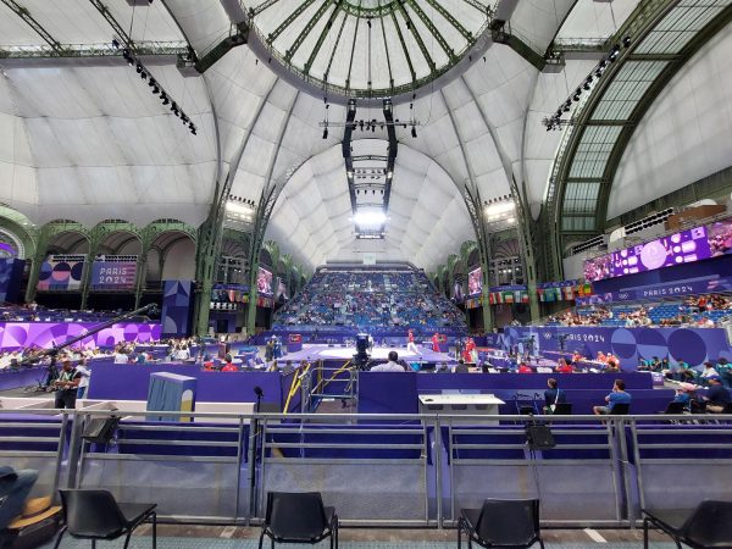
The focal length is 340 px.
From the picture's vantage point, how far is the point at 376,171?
1832 inches

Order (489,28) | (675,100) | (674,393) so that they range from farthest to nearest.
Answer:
1. (675,100)
2. (489,28)
3. (674,393)

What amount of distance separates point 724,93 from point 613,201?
38.7ft

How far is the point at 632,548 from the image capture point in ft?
12.2

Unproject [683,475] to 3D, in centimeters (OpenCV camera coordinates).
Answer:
(391, 247, 414)

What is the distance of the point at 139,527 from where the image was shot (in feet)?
13.6

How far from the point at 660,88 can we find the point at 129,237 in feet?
182

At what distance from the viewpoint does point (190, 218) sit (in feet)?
114

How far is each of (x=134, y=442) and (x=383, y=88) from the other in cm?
3564

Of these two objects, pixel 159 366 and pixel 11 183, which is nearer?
pixel 159 366

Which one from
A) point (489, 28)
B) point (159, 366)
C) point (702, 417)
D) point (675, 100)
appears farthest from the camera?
point (675, 100)

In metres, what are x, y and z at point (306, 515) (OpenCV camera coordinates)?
(-0.54, 2.19, 3.06)

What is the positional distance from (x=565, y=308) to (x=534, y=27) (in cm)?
2483

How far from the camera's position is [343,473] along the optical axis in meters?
4.20

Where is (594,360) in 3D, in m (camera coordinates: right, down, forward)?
(10.97, 4.12, 16.12)

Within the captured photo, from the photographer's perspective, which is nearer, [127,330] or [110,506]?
[110,506]

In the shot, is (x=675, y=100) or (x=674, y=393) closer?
(x=674, y=393)

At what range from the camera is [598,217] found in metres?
34.6

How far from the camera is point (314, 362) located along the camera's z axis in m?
13.0

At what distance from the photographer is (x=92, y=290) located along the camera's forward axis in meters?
35.6

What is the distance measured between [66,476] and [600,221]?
138 feet

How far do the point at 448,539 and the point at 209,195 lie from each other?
36.2 meters

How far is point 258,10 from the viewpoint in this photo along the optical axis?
2264 centimetres
